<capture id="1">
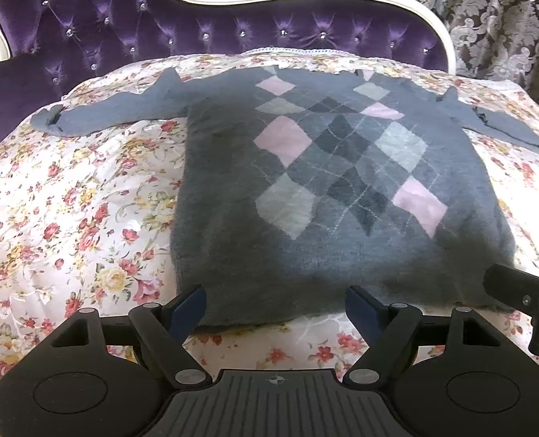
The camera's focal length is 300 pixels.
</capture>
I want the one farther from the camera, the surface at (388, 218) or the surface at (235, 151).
the surface at (235, 151)
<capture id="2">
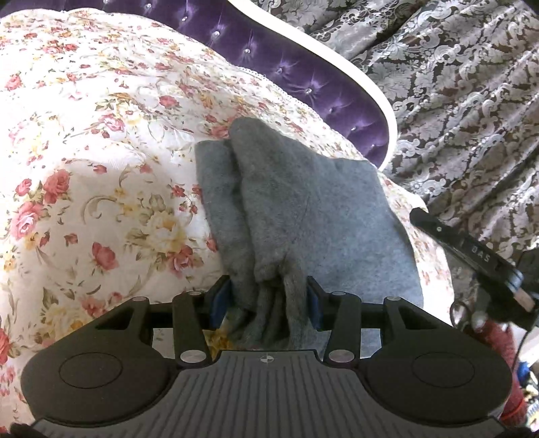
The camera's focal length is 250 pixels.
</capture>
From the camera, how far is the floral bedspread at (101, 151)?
14.1cm
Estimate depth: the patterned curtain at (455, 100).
57.9cm
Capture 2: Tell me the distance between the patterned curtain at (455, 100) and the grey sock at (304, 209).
82.9cm
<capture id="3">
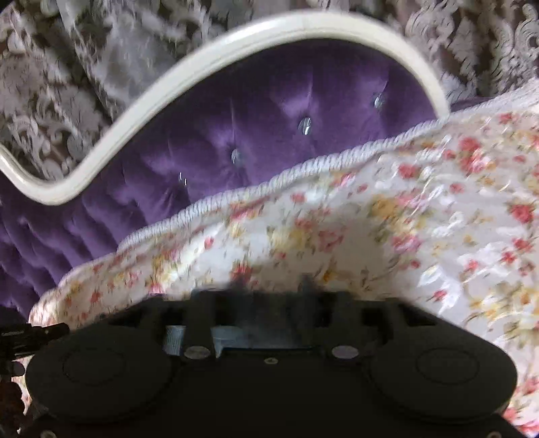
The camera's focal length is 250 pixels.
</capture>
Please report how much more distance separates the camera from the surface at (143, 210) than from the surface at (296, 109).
7.9cm
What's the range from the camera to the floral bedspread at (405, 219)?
17.7cm
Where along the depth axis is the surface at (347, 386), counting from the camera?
4.5cm
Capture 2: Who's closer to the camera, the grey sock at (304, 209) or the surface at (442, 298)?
the grey sock at (304, 209)
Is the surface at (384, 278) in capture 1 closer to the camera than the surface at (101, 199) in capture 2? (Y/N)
N
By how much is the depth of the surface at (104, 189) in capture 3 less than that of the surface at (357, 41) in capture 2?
16.5cm
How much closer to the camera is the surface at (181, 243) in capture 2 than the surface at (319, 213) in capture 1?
9.9cm
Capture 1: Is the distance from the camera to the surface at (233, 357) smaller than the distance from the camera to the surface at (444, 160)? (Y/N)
Y
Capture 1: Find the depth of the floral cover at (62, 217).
28.4cm
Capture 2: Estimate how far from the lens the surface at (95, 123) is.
15.1cm
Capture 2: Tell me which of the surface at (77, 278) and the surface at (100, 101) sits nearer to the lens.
the surface at (77, 278)
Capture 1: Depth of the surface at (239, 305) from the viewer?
18.8cm
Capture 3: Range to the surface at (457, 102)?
29.0cm
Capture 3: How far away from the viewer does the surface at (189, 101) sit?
28.4cm
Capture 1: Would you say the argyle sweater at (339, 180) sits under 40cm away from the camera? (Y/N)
Y
